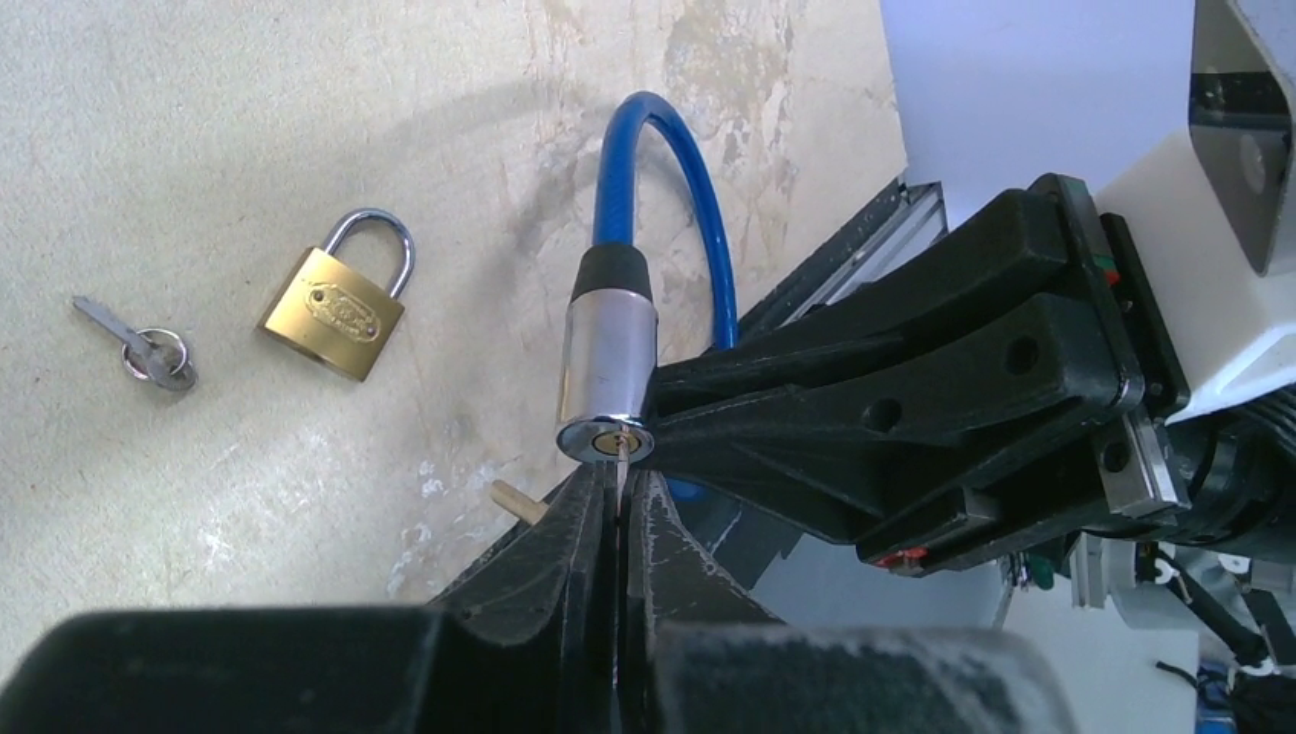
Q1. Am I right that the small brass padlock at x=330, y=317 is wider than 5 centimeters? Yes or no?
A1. No

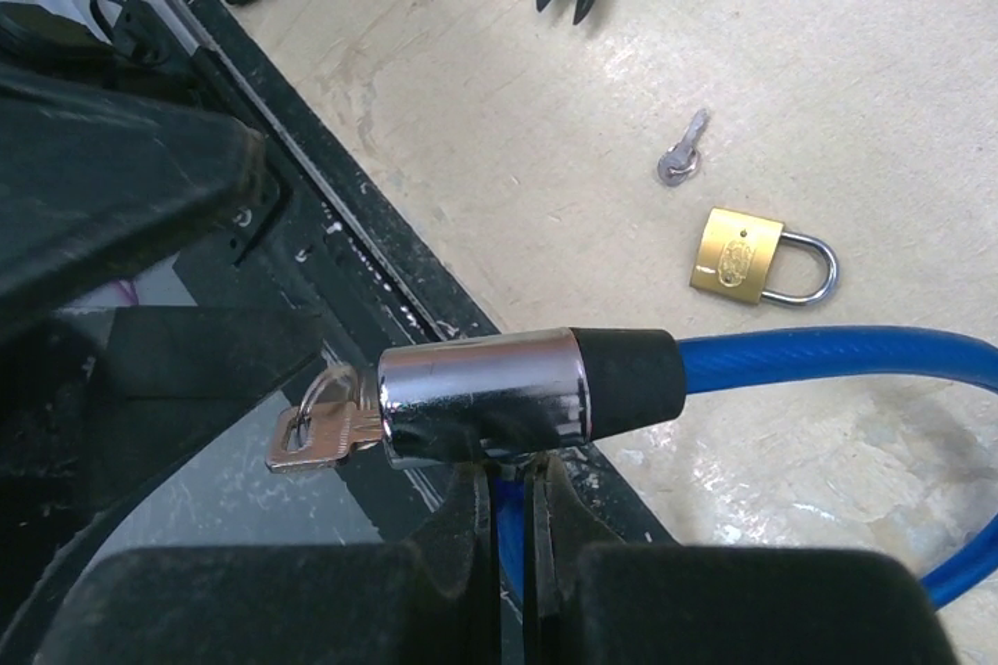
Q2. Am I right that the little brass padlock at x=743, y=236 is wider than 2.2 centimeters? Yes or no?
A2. Yes

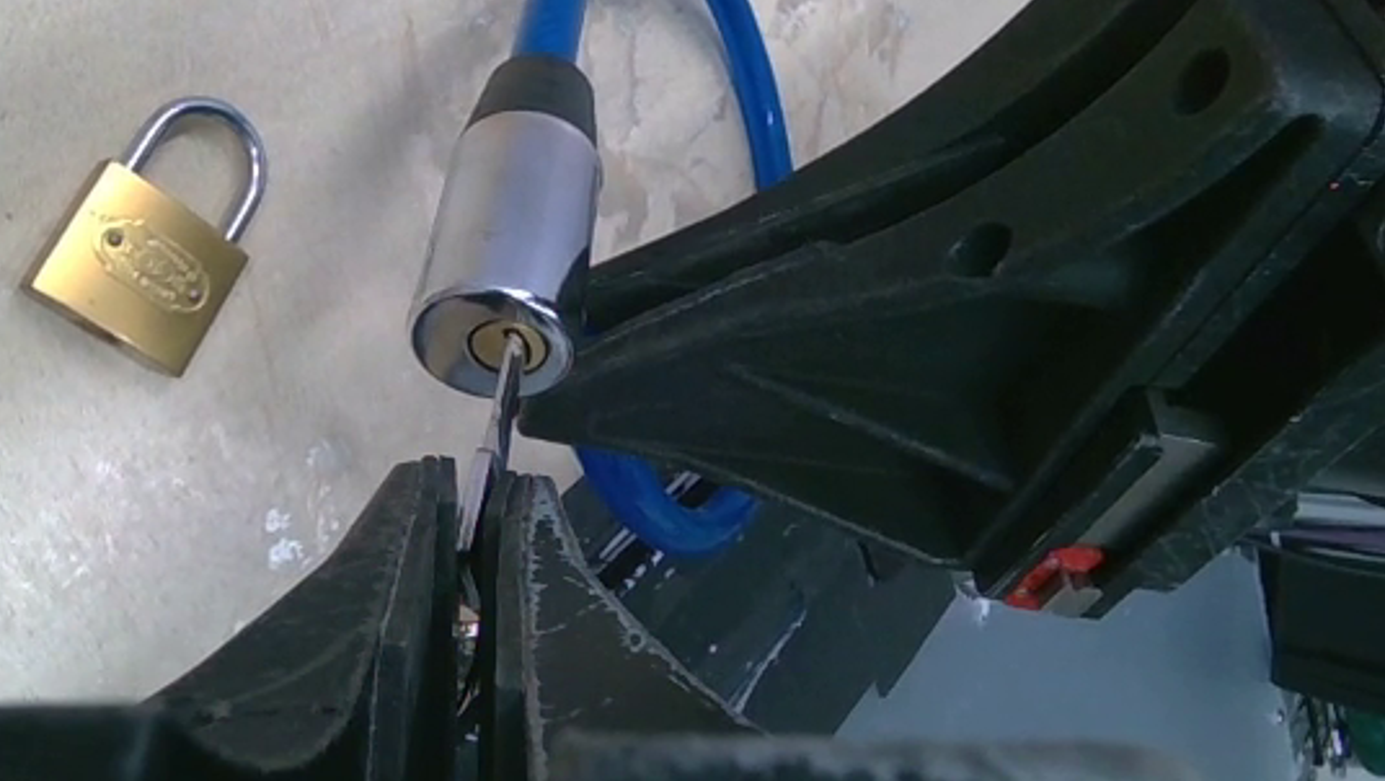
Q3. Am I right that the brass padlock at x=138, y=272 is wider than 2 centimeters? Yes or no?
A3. Yes

